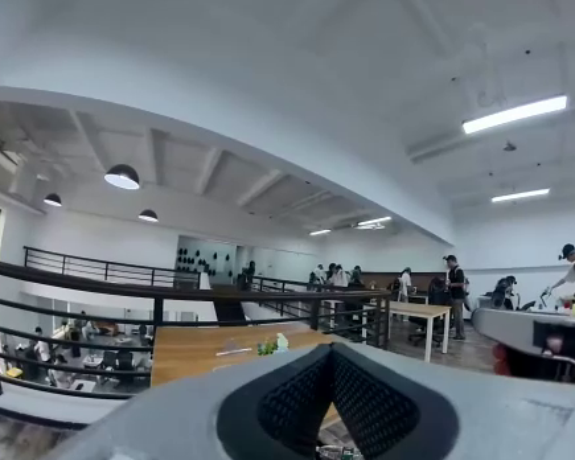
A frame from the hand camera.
(1) Give the pixel coordinates of any table.
Solution: (185,354)
(2) Next: depth of point (414,328) minus depth of point (393,111). (Unit: feet) Use a full sentence.
Solution: Relative to the camera, point (414,328) is deeper than point (393,111) by 4 feet.
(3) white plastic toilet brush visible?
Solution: No
